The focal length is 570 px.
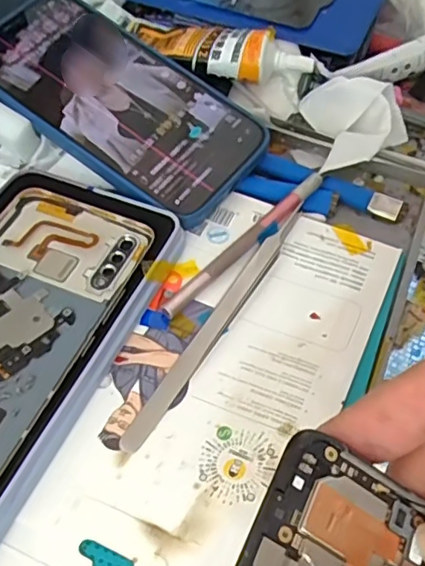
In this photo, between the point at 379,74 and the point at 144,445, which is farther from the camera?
the point at 379,74

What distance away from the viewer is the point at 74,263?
0.275m

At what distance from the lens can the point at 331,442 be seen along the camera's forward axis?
0.470 feet

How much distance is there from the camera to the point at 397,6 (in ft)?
1.290

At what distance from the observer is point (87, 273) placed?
0.272m

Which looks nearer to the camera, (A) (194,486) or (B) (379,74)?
(A) (194,486)

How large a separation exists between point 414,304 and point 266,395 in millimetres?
98

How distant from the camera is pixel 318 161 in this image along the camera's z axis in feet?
1.121

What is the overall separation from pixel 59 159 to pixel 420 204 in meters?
0.201

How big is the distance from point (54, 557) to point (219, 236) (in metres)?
0.170

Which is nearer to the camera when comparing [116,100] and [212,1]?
[116,100]

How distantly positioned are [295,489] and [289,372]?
11.6 cm

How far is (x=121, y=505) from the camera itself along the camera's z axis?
8.38 inches

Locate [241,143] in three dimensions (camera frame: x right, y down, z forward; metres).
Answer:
(0.016, -0.075, 0.319)

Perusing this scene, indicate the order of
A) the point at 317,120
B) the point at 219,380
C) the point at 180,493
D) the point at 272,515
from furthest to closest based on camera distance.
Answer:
1. the point at 317,120
2. the point at 219,380
3. the point at 180,493
4. the point at 272,515

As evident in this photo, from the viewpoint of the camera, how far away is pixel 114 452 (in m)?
0.226

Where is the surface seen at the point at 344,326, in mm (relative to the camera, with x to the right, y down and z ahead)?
(61, 20, 262)

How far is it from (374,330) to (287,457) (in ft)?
0.464

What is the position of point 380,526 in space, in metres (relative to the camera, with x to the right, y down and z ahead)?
(0.042, 0.061, 0.137)

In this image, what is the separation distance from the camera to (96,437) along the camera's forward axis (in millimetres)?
230

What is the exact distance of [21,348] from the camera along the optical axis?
24.7 cm

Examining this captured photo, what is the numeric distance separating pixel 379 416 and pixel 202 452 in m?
0.098

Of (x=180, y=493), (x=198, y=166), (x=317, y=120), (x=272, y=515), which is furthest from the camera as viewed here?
(x=317, y=120)
